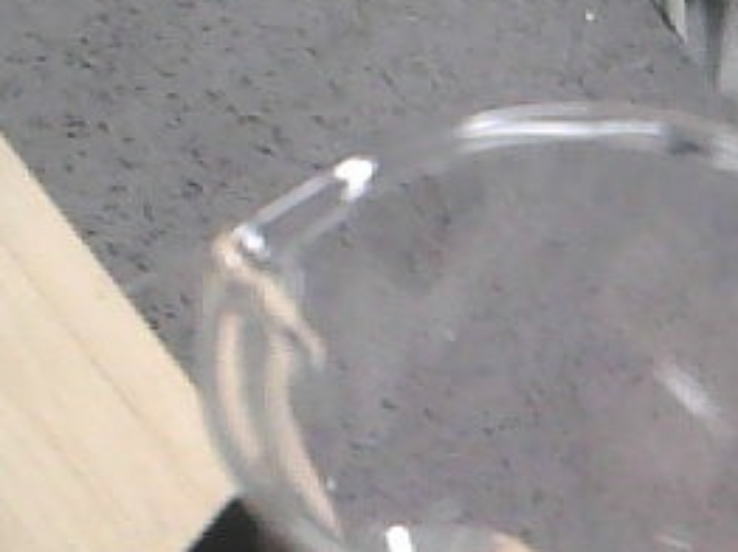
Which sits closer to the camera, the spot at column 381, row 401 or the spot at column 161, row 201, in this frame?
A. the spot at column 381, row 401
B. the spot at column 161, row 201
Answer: A
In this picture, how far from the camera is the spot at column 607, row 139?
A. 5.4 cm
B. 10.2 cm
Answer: B
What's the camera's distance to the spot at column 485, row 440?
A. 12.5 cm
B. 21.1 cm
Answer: A
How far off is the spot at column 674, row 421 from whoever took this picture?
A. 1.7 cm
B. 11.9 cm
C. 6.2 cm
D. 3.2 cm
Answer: B
